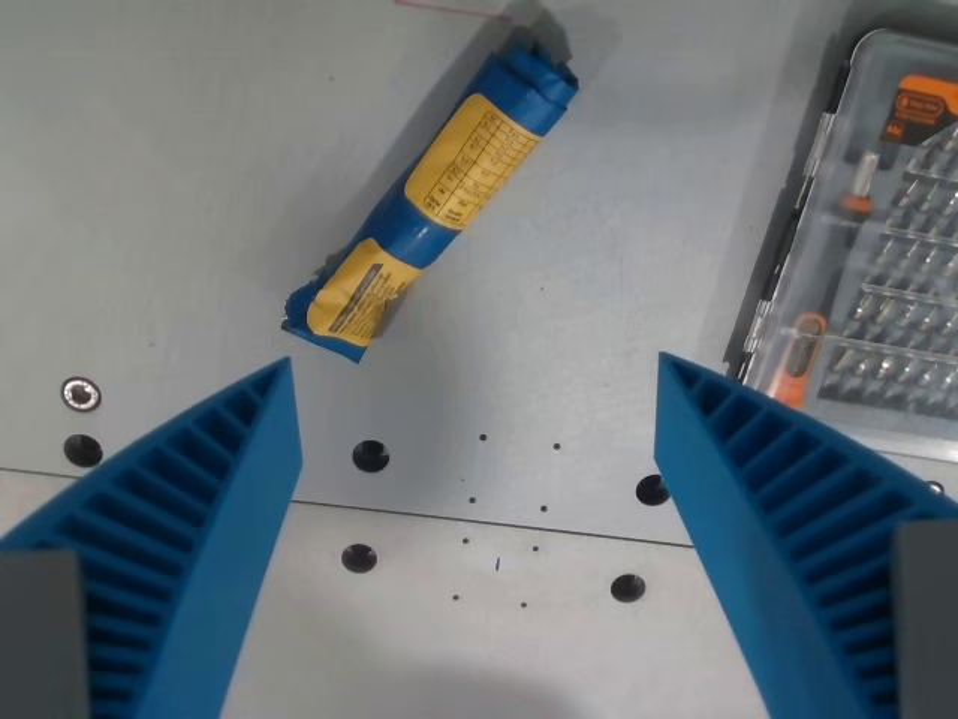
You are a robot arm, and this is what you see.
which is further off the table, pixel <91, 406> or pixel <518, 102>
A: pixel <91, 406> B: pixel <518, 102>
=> B
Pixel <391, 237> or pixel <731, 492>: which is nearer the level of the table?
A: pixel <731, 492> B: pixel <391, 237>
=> B
